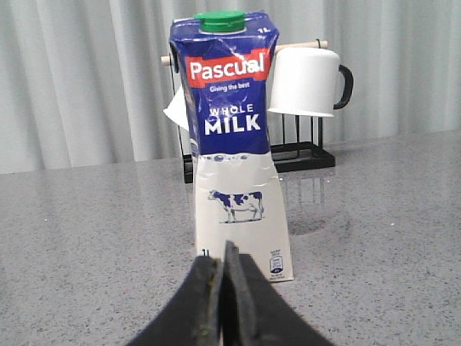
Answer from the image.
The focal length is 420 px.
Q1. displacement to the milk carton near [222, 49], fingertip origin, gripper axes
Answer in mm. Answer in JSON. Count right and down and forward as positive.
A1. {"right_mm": 3, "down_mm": -60, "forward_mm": 185}

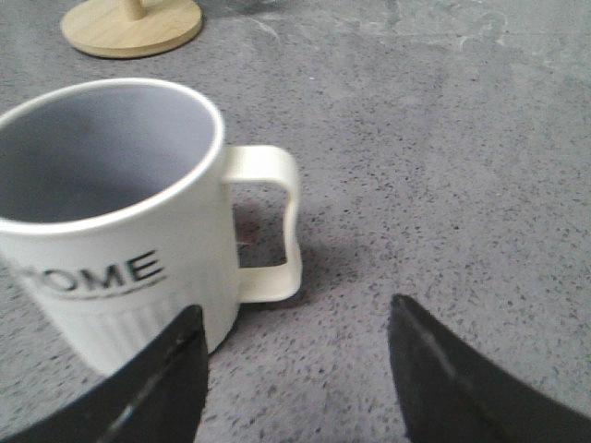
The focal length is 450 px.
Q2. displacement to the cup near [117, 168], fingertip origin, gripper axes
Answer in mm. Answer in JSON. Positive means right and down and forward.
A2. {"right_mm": -72, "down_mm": -24, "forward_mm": 78}

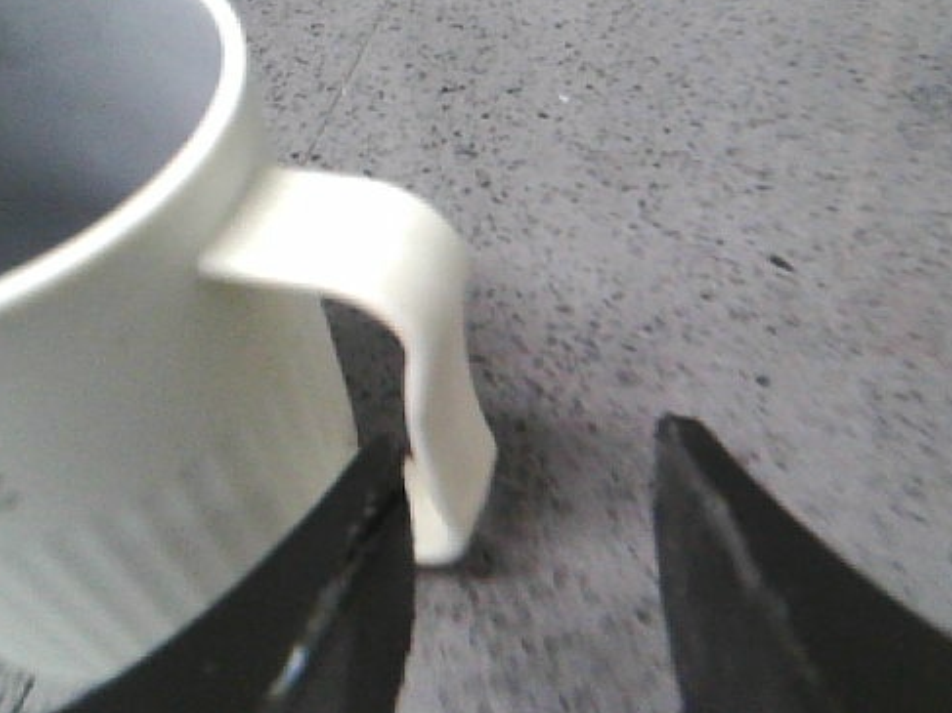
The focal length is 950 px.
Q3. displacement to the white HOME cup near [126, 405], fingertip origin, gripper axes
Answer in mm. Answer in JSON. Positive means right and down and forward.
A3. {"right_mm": -43, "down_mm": -20, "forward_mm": -11}

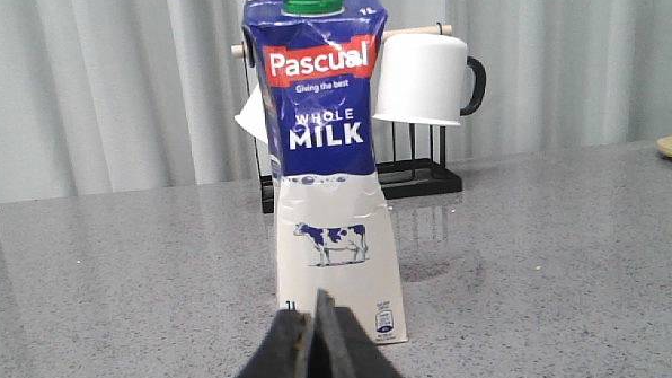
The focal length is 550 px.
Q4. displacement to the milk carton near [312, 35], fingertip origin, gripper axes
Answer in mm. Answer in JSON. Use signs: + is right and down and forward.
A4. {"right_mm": 3, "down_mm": -60, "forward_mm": 185}

